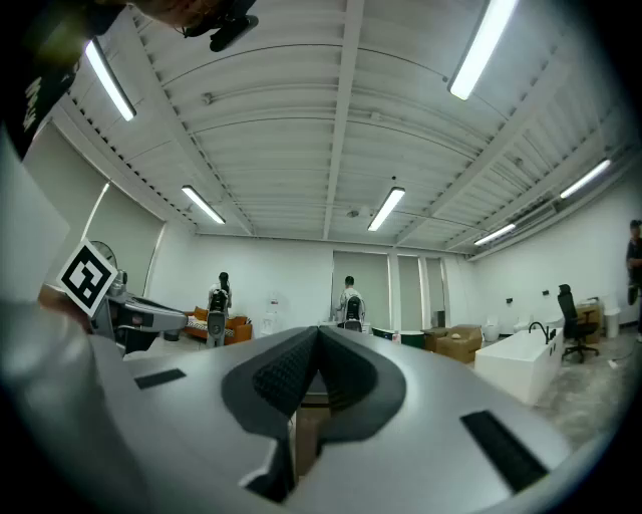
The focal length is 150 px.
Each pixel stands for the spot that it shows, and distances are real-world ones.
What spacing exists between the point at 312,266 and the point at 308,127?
2.776 metres

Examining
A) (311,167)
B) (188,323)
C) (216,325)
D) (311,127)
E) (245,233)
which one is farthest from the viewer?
(245,233)

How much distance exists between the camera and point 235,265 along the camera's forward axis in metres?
3.433

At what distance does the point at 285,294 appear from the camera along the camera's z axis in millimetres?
3314

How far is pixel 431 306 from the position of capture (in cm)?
343.5

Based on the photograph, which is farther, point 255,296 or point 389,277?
point 389,277

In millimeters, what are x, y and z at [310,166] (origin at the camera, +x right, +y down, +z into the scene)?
(-160, -1162, 1807)

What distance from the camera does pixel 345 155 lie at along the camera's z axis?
161.6cm

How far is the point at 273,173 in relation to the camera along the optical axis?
1.933m

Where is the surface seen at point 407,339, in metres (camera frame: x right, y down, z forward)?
(1.716, 1.712, 2.587)

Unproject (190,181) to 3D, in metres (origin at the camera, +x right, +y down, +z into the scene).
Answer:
(-2.237, -1.247, 1.913)

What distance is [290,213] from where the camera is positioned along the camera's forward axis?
2924 mm

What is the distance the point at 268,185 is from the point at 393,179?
1.862 m

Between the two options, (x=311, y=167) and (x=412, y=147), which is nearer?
(x=412, y=147)

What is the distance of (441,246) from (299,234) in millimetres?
3934

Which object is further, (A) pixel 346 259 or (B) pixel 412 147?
(A) pixel 346 259

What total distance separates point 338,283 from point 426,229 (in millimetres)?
2427

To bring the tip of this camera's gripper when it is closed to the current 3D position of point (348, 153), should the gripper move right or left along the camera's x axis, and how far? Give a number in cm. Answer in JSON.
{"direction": "right", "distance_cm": 31.3}

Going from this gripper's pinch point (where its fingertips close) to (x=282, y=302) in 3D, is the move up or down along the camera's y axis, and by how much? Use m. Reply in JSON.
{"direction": "down", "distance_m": 1.016}

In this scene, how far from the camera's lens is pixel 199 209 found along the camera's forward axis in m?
2.747

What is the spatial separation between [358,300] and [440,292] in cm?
290.1

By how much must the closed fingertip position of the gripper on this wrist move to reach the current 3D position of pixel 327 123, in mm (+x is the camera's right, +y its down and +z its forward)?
(56, -1387, 1149)

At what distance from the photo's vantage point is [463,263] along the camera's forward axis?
3.719 m

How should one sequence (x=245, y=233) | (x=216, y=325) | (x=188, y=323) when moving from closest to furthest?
(x=216, y=325) → (x=188, y=323) → (x=245, y=233)

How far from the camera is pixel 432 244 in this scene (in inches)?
143.70

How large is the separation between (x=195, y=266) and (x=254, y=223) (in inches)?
81.67

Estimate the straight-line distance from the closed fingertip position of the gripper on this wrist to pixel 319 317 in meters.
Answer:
3.365
